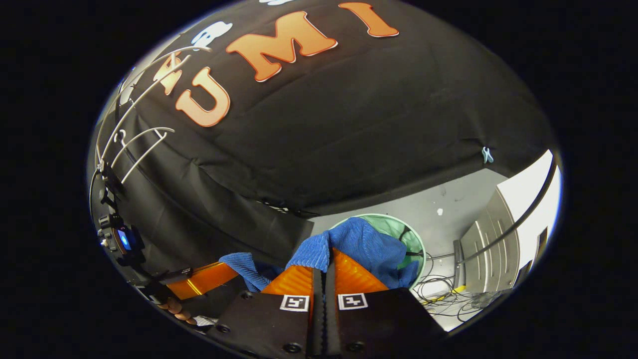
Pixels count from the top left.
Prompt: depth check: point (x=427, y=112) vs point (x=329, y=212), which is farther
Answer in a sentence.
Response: Of point (x=427, y=112) and point (x=329, y=212), the more distant from the viewpoint is point (x=329, y=212).

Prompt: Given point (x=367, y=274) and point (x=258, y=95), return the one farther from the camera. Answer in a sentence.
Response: Comparing how far point (x=367, y=274) and point (x=258, y=95) are from the camera, the farther is point (x=258, y=95).

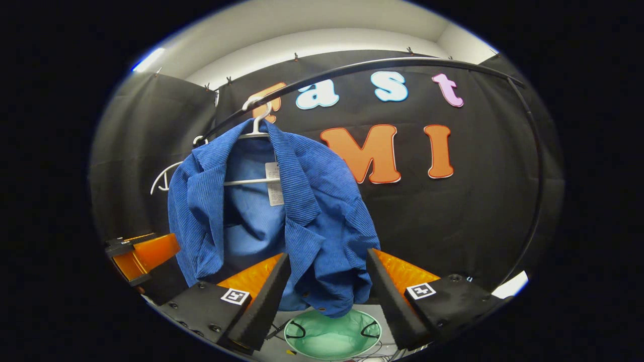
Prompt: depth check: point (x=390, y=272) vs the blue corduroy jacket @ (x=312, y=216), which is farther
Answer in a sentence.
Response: Of point (x=390, y=272) and the blue corduroy jacket @ (x=312, y=216), the more distant from the viewpoint is the blue corduroy jacket @ (x=312, y=216).

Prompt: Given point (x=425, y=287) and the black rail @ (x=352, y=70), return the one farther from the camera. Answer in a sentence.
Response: Comparing how far point (x=425, y=287) and the black rail @ (x=352, y=70) are from the camera, the farther is the black rail @ (x=352, y=70).

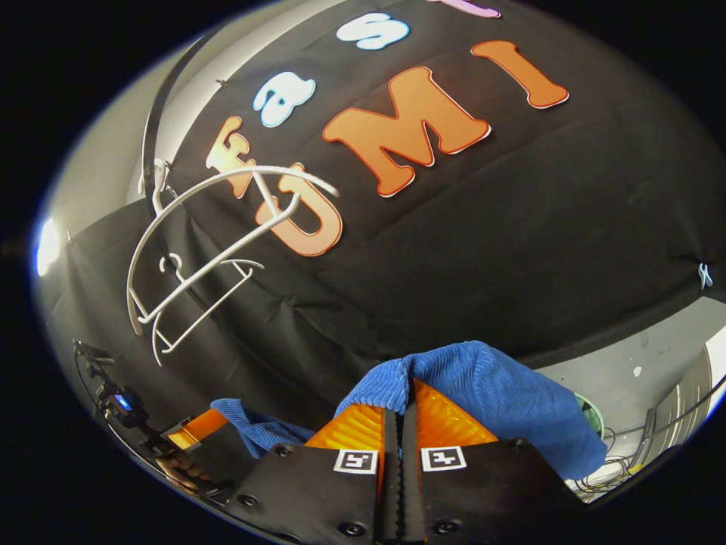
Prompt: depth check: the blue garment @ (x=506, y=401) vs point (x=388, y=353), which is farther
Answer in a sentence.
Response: Of the blue garment @ (x=506, y=401) and point (x=388, y=353), the more distant from the viewpoint is point (x=388, y=353).

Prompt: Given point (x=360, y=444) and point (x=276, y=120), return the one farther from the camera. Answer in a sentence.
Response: Comparing how far point (x=360, y=444) and point (x=276, y=120) are from the camera, the farther is point (x=276, y=120).

